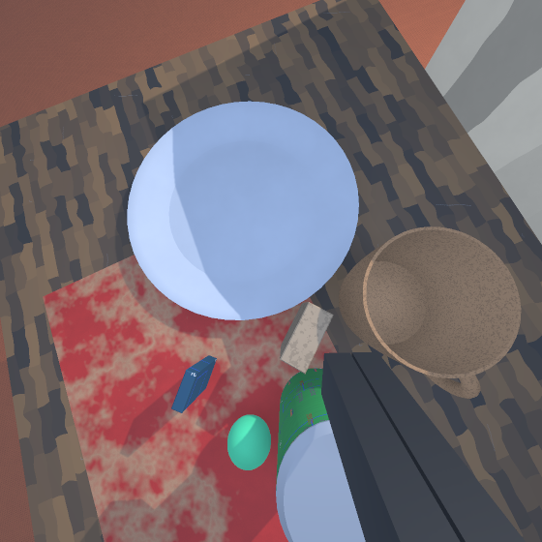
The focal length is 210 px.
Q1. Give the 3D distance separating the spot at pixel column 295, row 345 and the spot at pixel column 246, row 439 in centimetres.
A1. 9.7

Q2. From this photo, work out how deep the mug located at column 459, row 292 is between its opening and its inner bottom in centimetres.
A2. 8.2

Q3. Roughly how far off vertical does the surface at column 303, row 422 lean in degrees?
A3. 0

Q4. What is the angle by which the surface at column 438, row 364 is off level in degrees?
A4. 89

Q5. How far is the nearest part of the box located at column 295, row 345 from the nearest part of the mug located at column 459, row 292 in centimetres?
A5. 1.6

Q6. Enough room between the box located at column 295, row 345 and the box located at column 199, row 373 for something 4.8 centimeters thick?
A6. yes

